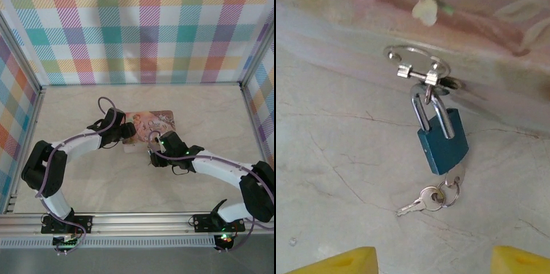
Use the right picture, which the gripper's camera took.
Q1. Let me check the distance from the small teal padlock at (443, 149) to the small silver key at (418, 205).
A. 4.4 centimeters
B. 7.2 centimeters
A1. A.

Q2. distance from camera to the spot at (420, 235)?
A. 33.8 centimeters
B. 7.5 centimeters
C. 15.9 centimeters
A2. C.

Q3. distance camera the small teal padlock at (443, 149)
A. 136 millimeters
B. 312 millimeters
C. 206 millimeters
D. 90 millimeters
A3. A.

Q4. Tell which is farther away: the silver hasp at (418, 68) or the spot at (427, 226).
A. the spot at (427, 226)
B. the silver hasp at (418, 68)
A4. A.

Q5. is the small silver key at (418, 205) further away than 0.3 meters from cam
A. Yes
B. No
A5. B.

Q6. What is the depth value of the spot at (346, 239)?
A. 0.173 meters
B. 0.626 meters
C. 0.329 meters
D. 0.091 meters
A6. A.

